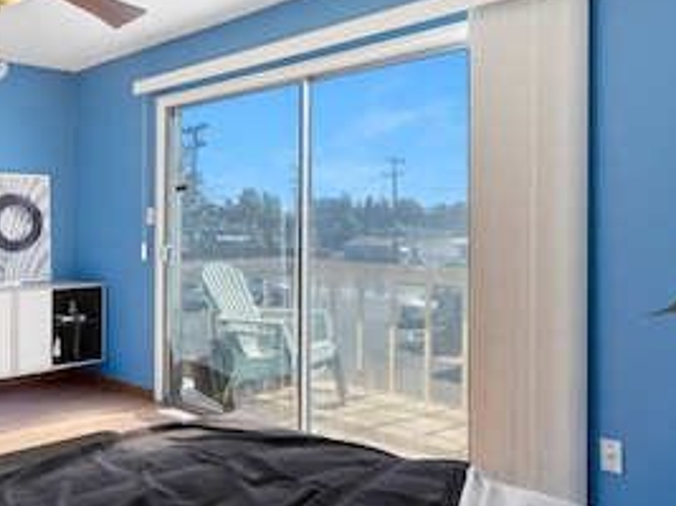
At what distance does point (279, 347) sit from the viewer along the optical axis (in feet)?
14.0

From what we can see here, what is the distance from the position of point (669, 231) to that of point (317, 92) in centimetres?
188

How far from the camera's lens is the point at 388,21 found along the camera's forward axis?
11.4 feet

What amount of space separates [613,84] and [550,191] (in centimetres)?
44

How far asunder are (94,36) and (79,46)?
0.32 m

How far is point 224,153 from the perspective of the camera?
4592mm

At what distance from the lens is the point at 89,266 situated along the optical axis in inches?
214

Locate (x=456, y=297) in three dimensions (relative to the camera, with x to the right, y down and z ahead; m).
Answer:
(0.50, 0.20, 3.55)

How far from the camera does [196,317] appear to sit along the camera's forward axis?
15.7ft

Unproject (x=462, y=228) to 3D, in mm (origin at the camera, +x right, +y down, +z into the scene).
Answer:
(520, -111, 3512)

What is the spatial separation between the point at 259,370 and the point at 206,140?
1.50 meters

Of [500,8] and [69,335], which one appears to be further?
[69,335]

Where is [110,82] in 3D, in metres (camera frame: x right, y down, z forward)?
(-1.69, -1.27, 5.24)

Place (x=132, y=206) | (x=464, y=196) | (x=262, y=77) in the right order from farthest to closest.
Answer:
1. (x=132, y=206)
2. (x=262, y=77)
3. (x=464, y=196)

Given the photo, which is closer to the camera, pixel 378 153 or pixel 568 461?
pixel 568 461

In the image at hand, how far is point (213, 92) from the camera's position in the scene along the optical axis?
4.45m

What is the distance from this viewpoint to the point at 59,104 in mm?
5441

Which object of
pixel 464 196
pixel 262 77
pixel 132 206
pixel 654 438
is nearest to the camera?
pixel 654 438

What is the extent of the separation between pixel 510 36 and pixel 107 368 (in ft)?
12.2

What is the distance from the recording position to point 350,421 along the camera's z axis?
160 inches

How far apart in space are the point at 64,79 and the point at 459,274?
3.60m

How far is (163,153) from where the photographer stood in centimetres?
485

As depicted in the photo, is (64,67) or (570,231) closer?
(570,231)
